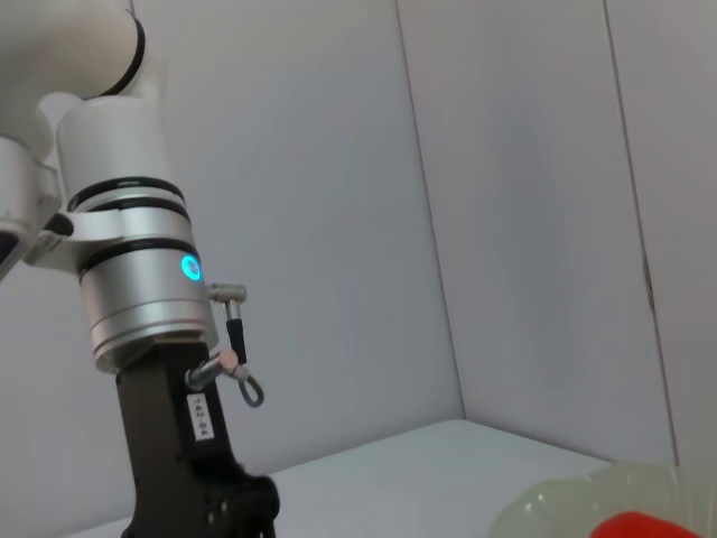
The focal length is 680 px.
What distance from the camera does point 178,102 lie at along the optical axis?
84.1cm

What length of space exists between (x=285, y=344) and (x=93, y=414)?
240 mm

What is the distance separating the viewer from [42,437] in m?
0.759

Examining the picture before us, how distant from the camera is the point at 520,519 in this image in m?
0.504

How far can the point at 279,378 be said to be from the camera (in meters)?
0.885

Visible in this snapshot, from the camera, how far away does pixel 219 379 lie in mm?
855

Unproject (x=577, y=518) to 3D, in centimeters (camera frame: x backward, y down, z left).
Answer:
(-51.6, 18.7, -15.9)

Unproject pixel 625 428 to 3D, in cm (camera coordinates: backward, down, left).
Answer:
(-68.7, 15.9, -26.1)

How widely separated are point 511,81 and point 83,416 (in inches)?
24.17

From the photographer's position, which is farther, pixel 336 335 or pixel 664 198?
pixel 336 335

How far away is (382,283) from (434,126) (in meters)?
0.226

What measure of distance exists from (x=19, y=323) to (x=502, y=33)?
624 millimetres

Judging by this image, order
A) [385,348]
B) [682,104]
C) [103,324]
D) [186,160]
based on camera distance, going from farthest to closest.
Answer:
1. [385,348]
2. [186,160]
3. [682,104]
4. [103,324]

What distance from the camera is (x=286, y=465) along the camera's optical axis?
0.885m

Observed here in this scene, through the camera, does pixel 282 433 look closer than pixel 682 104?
No

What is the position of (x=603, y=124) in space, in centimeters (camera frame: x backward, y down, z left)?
(-64.5, -13.7, -22.4)

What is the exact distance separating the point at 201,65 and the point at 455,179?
0.354 meters

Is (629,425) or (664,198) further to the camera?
(629,425)

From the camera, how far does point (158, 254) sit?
382mm

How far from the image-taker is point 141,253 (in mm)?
379

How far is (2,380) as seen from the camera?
0.745 meters

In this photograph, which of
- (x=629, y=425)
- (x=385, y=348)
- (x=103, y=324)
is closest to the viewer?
(x=103, y=324)

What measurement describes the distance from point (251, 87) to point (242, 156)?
0.090m
